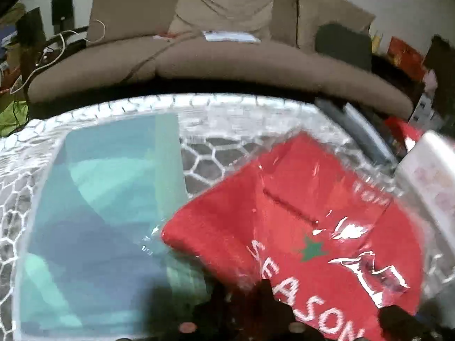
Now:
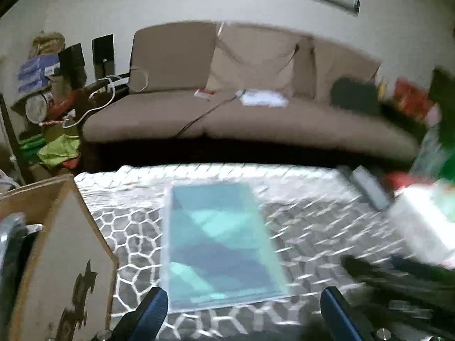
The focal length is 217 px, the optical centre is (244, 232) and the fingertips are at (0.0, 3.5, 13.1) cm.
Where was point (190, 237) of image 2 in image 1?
[61, 206]
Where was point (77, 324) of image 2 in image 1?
out of view
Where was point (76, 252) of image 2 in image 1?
out of view
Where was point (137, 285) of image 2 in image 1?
out of view
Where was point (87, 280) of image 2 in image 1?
out of view
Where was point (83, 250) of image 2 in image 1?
out of view
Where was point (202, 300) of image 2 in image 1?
[53, 327]
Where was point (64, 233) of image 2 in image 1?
out of view
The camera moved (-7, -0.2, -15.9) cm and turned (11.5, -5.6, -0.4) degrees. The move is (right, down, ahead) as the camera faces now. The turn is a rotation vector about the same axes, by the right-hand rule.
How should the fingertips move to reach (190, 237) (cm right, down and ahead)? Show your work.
Same point in image 1: (61, 206)
Lens distortion: too large to triangulate
Depth by eye ≈ 31.7 cm
Right of the camera = (x - centre x) × depth / focal length = (190 - 244) × 31.7 / 217 = -7.9 cm
Down from the camera = (y - centre y) × depth / focal length = (237 - 232) × 31.7 / 217 = 0.7 cm
Offset = (right, down, depth) - fingertips = (-7.9, 0.7, 31.7) - (0.0, 3.5, 13.1) = (-7.9, -2.8, 18.6) cm
Would closing now pinch that exact spot? no
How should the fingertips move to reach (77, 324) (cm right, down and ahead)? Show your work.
Same point in image 1: out of view, so can't triangulate
Depth by eye ≈ 14.0 cm
Right of the camera ≈ -15.1 cm
Down from the camera ≈ 8.4 cm
Offset = (right, down, depth) - fingertips = (-15.1, 8.4, 14.0) - (0.0, 3.5, 13.1) = (-15.1, 4.9, 0.9) cm
Would closing now pinch that exact spot? no
